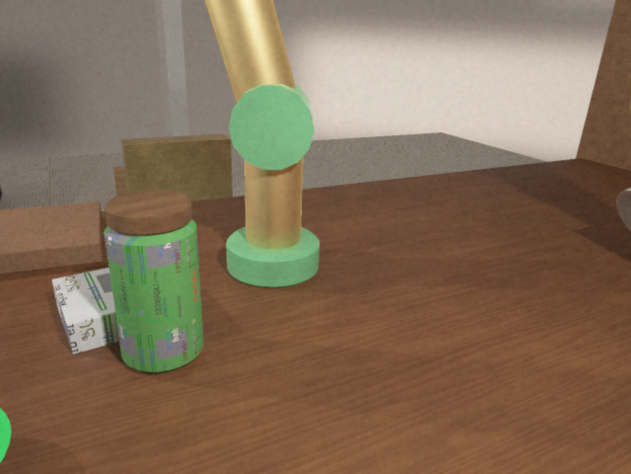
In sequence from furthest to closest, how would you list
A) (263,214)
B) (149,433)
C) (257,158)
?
1. (263,214)
2. (257,158)
3. (149,433)

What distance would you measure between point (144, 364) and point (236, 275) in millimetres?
156

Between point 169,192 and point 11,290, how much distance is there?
227 mm

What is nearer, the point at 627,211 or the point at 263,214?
the point at 263,214

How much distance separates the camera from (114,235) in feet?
1.02

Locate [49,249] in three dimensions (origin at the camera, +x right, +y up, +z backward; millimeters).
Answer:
(-272, -13, -490)

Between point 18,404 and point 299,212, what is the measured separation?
280mm

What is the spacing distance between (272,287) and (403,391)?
0.588 ft

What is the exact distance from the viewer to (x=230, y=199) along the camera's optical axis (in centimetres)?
72.2

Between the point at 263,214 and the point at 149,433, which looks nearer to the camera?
the point at 149,433

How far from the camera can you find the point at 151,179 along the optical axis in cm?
172.6

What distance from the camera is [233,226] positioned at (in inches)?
24.55

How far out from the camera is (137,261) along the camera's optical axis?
310mm

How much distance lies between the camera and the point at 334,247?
0.57 metres

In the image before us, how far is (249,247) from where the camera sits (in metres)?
0.48

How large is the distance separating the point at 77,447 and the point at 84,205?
39.3 cm

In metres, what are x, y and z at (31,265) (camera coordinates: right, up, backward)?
(-0.291, -0.029, -0.489)

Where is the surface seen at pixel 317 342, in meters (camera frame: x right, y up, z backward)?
(0.002, -0.087, -0.396)

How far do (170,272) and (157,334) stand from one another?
48 mm

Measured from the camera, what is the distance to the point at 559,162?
3.418ft

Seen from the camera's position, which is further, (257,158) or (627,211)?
(627,211)

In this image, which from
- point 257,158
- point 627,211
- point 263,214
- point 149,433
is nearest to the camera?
point 149,433

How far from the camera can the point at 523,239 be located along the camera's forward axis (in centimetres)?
62.2
